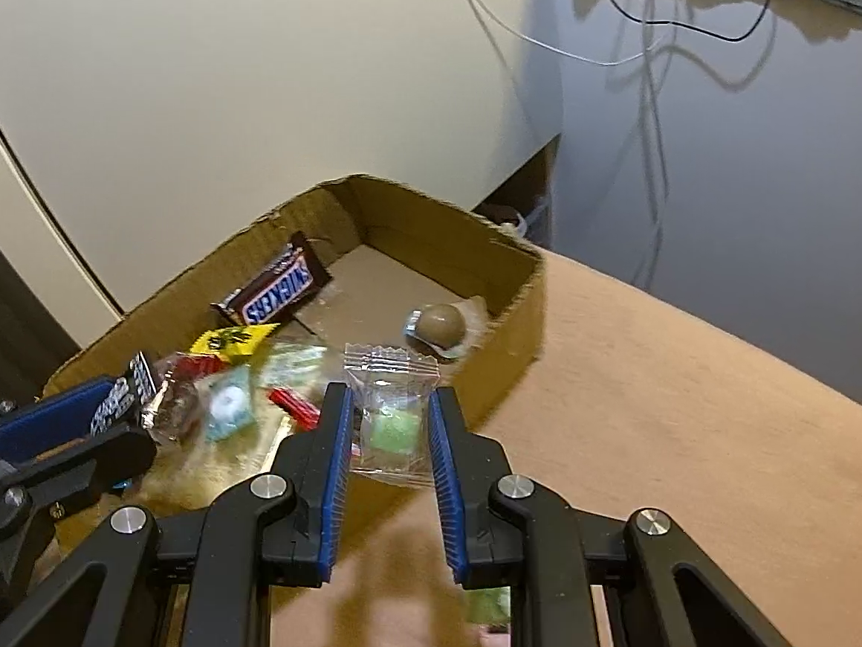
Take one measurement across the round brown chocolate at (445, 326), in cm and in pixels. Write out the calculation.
True span ≈ 2.7 cm
Edges: (418, 317), (465, 333)
Apparent span = √((465 − 418)² + (333 − 317)²) = 50 px
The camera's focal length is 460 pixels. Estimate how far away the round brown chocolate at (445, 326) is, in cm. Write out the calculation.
Depth = focal length × true span / apparent span = 460 × 2.7 / 50 = 24.8 cm
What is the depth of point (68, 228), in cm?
25.1
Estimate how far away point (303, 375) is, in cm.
22.3
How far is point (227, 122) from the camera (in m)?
0.309
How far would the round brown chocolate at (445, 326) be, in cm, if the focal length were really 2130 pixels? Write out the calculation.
Depth = focal length × true span / apparent span = 2130 × 2.7 / 50 = 115.0 cm
